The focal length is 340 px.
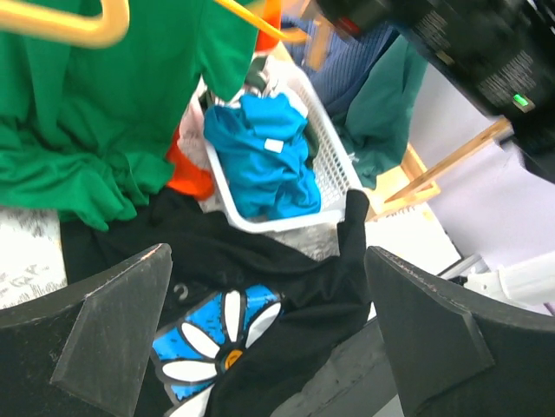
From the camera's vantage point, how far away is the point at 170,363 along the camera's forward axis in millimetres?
435

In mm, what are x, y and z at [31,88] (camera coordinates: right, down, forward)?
(-255, -132, 358)

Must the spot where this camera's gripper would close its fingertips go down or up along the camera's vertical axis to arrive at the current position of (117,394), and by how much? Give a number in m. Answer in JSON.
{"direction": "down", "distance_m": 0.036}

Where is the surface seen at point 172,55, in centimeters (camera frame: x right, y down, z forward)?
(-11.4, -18.1, 39.2)

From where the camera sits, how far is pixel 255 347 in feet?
1.446

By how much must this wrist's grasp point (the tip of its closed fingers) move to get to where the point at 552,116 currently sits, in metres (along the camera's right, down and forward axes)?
(0.181, -0.078, 0.065)

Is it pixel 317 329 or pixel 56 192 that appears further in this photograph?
pixel 317 329

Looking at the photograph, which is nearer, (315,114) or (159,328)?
(159,328)

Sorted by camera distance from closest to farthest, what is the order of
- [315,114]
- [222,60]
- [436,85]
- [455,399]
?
[455,399], [222,60], [315,114], [436,85]

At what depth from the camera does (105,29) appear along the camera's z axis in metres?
0.173

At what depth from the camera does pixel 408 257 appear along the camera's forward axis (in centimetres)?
73.5

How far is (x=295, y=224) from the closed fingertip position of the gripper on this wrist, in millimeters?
367

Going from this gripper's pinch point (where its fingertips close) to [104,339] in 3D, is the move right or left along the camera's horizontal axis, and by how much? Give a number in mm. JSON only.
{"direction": "left", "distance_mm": 44}

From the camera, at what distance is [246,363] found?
0.424m

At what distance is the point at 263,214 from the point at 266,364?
0.245 metres

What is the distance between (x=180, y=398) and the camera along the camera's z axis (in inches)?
16.58

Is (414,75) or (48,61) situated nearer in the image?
(48,61)

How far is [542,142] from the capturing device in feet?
0.735

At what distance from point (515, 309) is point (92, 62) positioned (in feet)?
1.456

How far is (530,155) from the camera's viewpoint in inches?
9.20

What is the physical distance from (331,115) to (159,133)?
38.2 cm

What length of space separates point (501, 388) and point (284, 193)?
1.687 feet

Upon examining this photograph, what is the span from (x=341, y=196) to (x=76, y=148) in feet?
1.451

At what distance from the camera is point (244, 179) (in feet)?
1.698

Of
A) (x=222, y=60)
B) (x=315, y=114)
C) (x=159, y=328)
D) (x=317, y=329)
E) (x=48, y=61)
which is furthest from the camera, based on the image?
(x=315, y=114)

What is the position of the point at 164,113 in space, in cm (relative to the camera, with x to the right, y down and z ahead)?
(-15.4, -14.2, 48.9)

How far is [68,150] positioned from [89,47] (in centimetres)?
16.3
